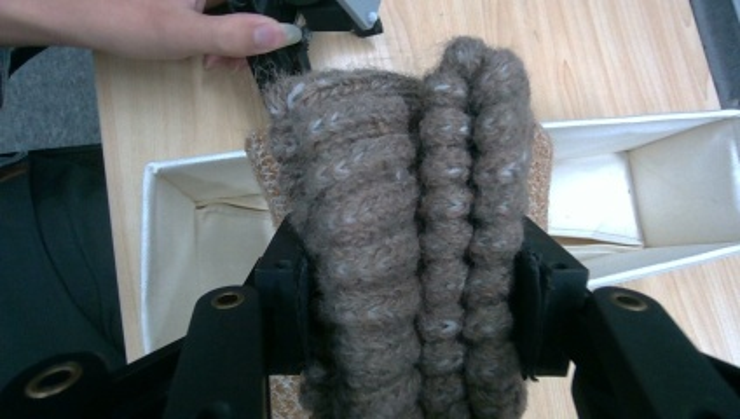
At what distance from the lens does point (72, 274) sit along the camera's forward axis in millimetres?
308

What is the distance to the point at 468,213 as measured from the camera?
0.081 metres

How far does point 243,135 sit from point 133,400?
0.262 metres

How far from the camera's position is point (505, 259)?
8.0 cm

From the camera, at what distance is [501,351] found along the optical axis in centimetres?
8.1

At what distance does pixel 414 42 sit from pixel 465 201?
12.06 inches

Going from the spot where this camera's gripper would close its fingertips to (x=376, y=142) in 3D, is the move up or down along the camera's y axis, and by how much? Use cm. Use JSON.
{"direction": "up", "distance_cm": 2.1}

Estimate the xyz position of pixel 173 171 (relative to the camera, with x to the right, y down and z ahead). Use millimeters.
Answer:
(-105, -20, 203)

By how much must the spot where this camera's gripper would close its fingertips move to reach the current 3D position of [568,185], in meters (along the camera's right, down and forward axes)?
(0.171, -0.027, 0.230)

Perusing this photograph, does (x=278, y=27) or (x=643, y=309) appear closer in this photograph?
(x=643, y=309)

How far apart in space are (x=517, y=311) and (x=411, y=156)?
0.133ft

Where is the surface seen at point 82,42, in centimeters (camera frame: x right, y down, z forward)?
(-17.4, -10.1, 22.8)

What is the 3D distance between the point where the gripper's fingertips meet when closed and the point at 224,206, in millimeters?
208

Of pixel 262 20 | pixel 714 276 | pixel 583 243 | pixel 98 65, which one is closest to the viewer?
pixel 262 20

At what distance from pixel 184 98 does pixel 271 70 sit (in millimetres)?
95

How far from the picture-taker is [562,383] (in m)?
0.325

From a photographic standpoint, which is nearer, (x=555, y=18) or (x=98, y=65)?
(x=98, y=65)

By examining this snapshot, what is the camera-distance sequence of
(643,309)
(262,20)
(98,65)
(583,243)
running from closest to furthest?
(643,309) < (262,20) < (98,65) < (583,243)

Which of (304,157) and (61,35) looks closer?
(304,157)

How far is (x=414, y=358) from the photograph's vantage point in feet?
0.265

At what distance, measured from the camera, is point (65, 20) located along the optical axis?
0.219m

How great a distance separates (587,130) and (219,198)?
264 mm

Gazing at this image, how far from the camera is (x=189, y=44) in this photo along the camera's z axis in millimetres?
220

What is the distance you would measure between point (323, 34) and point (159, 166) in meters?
0.204

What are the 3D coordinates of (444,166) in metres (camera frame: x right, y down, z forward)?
(0.016, -0.009, 0.079)

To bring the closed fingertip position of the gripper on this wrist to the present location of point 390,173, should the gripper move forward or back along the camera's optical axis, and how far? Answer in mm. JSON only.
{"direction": "back", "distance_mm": 32}

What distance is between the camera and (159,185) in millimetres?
203
